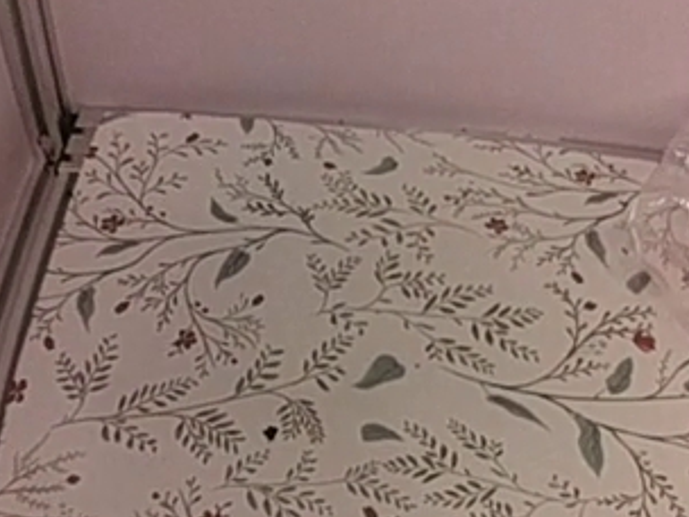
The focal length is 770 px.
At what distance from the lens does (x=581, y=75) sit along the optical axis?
1.815 feet

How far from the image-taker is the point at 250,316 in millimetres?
465

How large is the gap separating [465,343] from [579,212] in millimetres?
148

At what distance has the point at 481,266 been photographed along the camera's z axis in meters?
0.501

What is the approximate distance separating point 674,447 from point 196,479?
279 millimetres

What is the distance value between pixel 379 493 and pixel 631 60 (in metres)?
0.364

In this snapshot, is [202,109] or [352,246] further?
[202,109]

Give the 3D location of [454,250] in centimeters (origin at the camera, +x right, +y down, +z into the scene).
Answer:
(7.2, -0.5, 50.7)

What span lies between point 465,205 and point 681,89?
0.202 m

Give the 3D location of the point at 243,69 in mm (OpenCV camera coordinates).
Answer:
(-76, -140, 562)

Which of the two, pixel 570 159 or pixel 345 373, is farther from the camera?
pixel 570 159

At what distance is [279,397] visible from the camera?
0.433 metres

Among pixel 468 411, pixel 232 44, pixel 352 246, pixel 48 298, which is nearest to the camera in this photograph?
pixel 468 411

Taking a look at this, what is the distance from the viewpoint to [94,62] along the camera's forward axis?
1.833 feet

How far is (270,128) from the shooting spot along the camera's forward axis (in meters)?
0.570

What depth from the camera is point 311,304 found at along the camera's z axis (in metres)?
0.474

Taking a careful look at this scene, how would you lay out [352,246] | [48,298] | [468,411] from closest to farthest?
[468,411]
[48,298]
[352,246]

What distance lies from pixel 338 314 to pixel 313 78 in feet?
0.637

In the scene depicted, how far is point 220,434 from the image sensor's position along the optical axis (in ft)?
1.368

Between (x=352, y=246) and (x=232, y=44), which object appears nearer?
(x=352, y=246)

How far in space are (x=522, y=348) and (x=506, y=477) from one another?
8.8 centimetres

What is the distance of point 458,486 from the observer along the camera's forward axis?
0.405m

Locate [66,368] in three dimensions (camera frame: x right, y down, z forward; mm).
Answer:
(-165, 62, 436)
